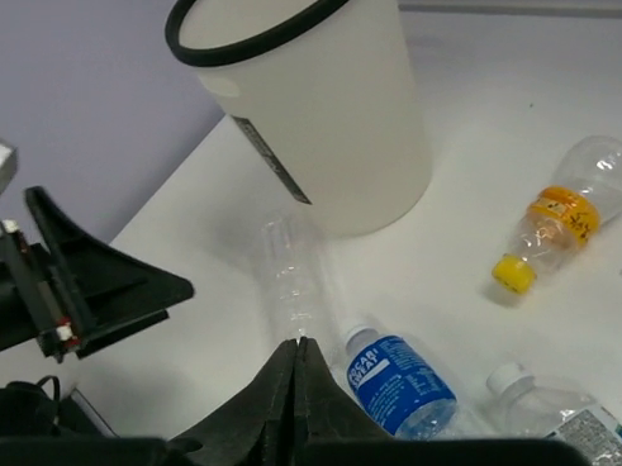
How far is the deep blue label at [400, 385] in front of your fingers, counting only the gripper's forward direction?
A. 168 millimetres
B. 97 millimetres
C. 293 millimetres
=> B
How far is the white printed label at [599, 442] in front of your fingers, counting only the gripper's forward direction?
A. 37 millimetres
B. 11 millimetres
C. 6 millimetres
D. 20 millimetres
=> A
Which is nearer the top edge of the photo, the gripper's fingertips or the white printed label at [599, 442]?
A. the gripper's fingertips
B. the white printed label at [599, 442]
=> A
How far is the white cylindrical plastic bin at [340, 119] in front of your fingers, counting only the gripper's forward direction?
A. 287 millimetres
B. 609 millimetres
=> A
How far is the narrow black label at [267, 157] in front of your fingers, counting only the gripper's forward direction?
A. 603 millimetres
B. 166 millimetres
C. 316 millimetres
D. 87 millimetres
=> C
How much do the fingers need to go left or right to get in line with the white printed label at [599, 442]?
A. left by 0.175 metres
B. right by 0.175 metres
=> B
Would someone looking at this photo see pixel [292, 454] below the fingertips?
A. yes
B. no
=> A
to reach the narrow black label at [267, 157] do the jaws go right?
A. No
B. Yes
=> A
